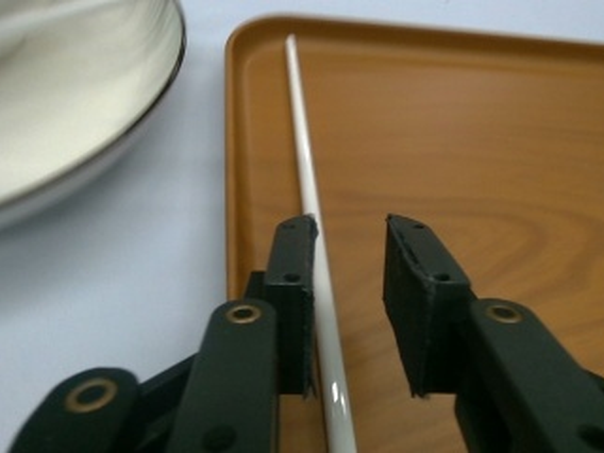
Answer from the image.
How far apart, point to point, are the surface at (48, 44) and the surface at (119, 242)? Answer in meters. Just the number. 0.102
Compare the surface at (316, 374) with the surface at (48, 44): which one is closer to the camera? surface at (316, 374)
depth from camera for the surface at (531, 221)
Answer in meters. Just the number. 0.162
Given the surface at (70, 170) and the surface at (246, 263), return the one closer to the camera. surface at (70, 170)
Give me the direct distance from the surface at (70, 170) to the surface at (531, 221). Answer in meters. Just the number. 0.162
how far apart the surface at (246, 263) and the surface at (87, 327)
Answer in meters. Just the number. 0.049
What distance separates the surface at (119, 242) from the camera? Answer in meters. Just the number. 0.134
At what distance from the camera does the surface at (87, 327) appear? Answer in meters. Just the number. 0.118
